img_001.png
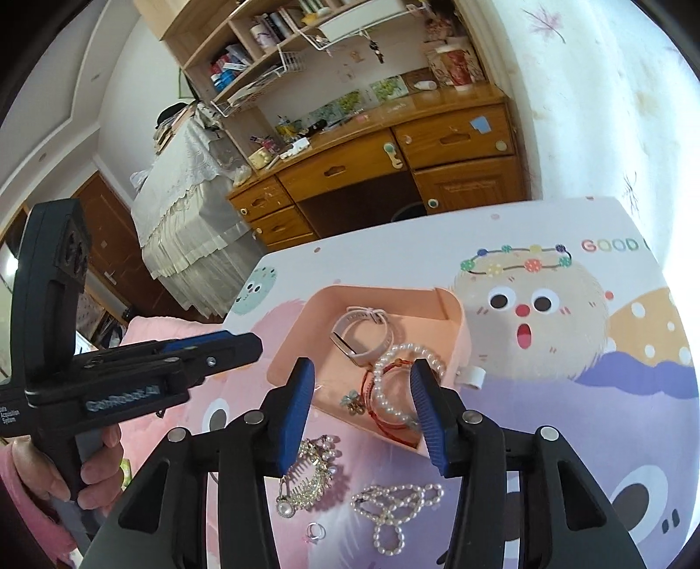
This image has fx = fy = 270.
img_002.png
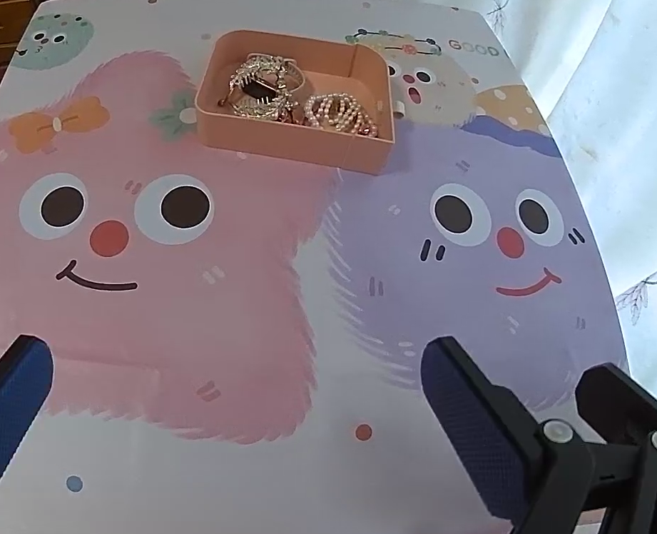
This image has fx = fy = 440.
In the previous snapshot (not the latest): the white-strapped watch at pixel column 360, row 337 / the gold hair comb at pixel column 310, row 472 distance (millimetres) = 153
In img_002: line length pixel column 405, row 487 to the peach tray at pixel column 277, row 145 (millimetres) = 308
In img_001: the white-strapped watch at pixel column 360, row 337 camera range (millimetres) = 292
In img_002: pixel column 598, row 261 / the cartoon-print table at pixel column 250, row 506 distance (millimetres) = 418
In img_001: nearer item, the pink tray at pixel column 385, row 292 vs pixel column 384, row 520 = pixel column 384, row 520
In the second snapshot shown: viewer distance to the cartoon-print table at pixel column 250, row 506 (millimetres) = 278
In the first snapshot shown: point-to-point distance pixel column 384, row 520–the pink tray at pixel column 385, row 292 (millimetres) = 207
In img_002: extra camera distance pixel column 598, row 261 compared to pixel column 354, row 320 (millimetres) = 79
